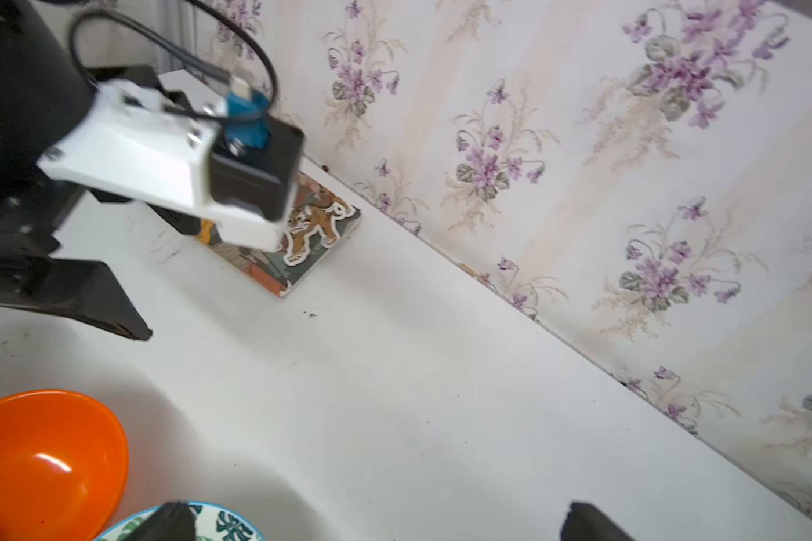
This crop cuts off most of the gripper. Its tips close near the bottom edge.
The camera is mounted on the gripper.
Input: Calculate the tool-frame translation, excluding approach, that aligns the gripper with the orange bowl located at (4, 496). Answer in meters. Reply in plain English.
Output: To line the gripper up with the orange bowl located at (4, 496) in its own frame, it should move 0.236 meters left and 0.127 meters down.
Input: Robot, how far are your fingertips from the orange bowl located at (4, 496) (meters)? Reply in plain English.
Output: Distance from the claw tips to the orange bowl located at (4, 496) is estimated at 0.288 meters.
